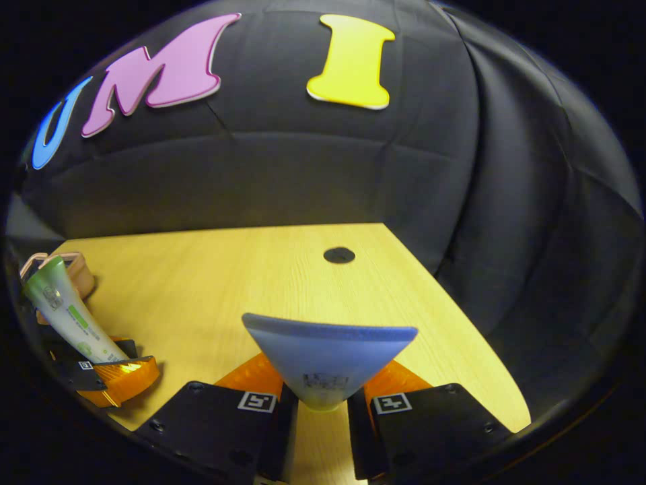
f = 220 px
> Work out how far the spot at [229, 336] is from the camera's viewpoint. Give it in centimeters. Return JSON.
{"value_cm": 20.6}
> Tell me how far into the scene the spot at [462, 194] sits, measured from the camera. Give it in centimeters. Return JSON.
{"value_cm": 50.8}
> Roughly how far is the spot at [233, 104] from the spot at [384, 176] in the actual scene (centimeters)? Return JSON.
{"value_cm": 35.8}
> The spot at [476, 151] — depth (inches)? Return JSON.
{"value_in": 17.3}
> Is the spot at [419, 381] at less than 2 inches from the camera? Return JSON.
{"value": false}
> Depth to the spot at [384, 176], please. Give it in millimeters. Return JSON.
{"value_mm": 451}
